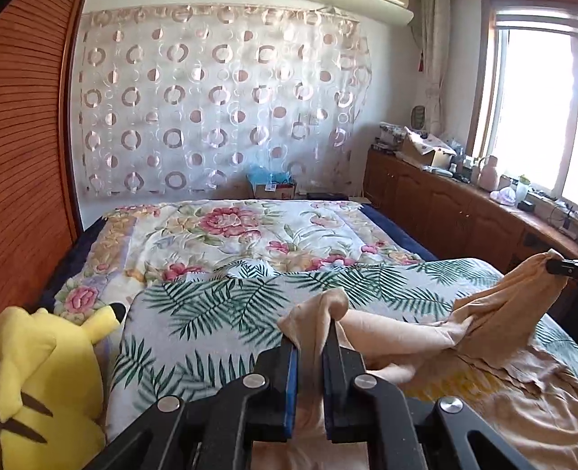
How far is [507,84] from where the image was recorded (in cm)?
128.9

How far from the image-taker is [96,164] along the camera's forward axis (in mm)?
1583

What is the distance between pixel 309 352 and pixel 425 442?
0.055 meters

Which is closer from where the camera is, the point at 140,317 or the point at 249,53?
the point at 140,317

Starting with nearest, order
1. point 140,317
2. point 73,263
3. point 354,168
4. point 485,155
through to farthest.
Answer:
1. point 140,317
2. point 73,263
3. point 485,155
4. point 354,168

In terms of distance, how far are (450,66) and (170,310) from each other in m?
2.365

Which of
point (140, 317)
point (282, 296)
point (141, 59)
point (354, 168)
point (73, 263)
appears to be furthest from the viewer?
point (354, 168)

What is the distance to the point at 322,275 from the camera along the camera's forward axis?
0.407 metres

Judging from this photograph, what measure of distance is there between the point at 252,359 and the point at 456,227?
5.026 ft

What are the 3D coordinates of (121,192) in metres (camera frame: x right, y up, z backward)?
(-1.202, 0.327, -1.730)

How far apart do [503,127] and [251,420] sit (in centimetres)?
216.2

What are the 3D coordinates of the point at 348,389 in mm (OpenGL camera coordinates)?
(17, -46, -72)

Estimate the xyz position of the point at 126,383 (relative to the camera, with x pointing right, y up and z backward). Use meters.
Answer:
(-0.163, -0.139, -0.210)

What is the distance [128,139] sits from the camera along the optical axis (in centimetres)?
160.0

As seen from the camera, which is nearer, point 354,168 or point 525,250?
point 525,250

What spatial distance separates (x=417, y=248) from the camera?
1.121 m

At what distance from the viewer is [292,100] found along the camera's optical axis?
1.835m

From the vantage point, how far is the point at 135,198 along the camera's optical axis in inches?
70.20

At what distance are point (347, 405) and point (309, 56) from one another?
2120mm

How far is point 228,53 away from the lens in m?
1.560

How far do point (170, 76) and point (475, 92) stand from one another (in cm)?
208.0

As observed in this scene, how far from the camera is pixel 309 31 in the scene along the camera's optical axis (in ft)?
5.296

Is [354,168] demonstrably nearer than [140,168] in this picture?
No
